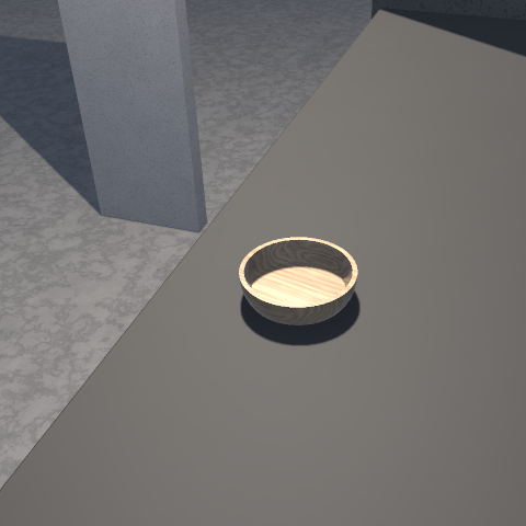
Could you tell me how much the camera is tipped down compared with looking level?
36°
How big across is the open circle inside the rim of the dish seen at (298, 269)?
62 millimetres
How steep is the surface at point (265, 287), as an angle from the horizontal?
0°
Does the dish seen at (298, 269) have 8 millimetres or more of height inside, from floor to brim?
yes
